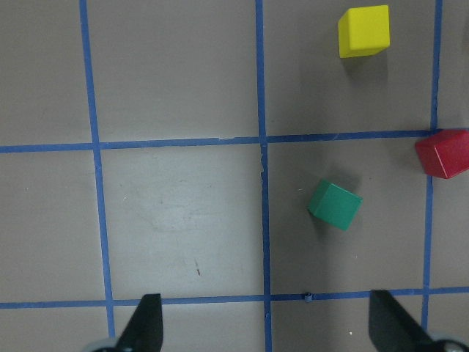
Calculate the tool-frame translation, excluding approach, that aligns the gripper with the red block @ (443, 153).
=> Right by 252 mm; up by 56 mm.
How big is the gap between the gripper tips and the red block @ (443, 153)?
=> 385 mm.
